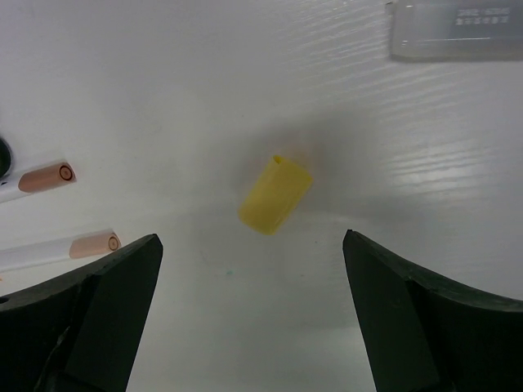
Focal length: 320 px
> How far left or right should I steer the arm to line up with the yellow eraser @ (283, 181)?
Right: 1.6 centimeters.
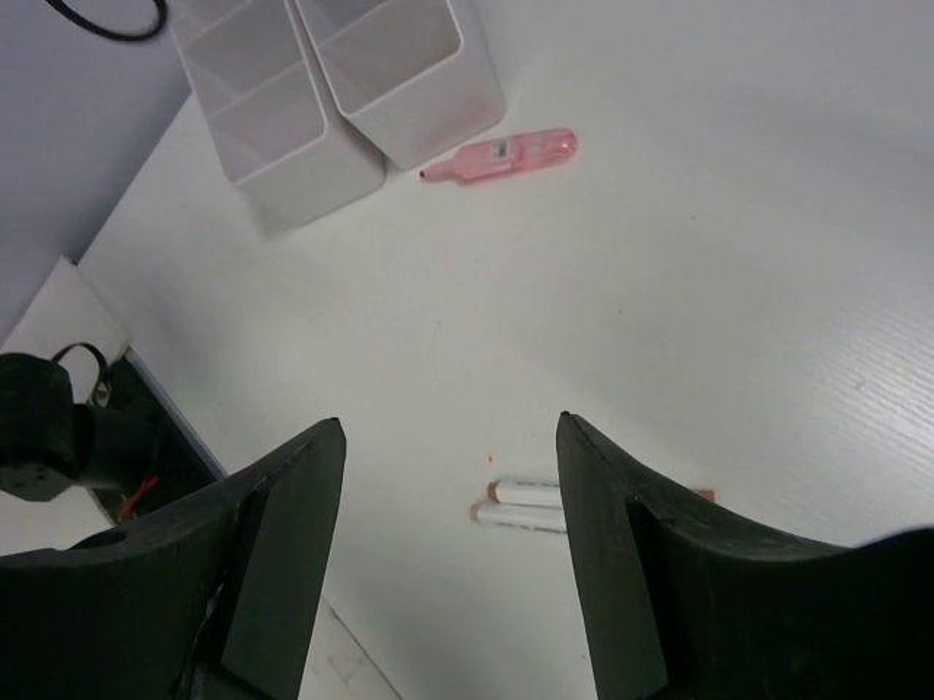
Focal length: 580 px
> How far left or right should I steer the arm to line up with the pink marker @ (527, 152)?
Right: 4.5 centimeters.
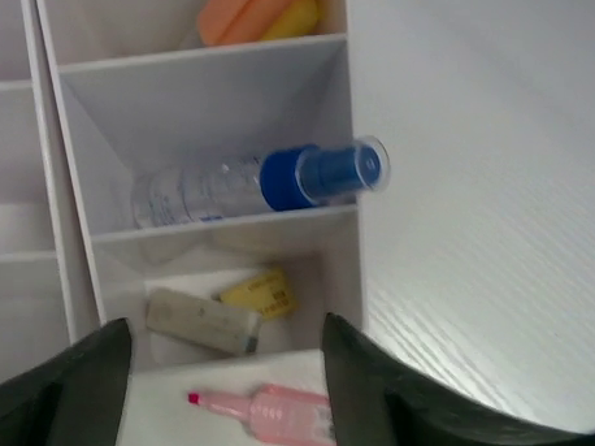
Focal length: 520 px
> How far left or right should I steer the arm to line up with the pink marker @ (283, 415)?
Right: 2.4 centimeters.
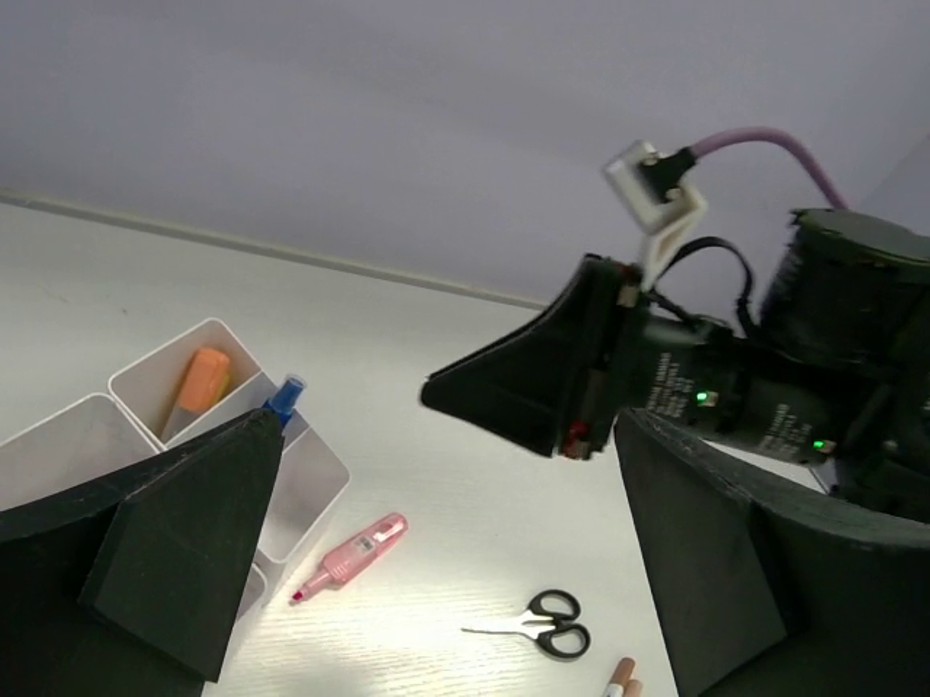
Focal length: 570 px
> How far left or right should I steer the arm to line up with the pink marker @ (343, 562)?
Left: 9.2 centimeters.
